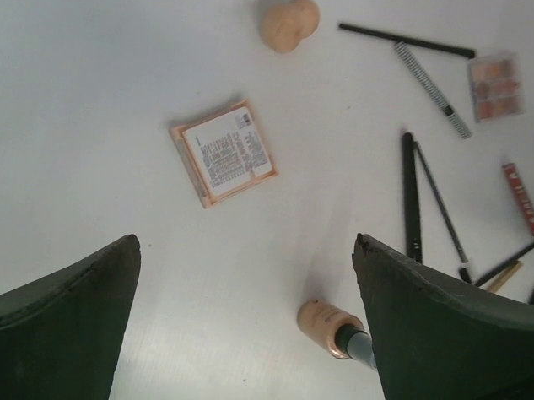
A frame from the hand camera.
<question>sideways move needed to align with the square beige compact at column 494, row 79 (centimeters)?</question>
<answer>right: 27.9</answer>
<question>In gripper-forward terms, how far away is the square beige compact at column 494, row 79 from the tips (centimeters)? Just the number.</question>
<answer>28.0</answer>
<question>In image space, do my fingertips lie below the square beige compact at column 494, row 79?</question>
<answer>yes</answer>
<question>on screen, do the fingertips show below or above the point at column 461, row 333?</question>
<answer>above</answer>
